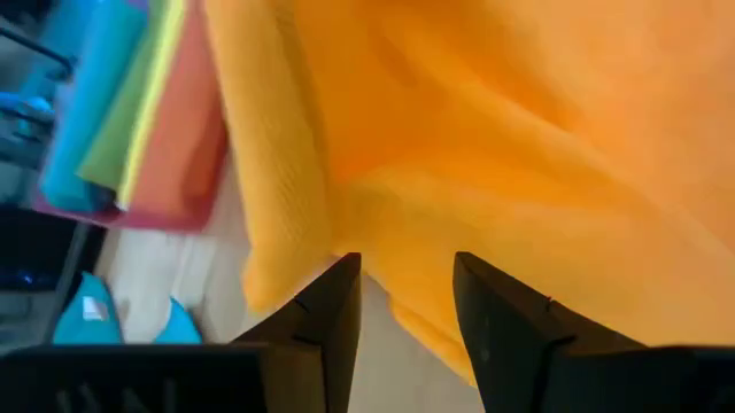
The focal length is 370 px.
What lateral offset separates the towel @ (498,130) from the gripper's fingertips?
It's 5.2 cm to the right.
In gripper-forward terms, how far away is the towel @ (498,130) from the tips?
Approx. 8.8 cm.
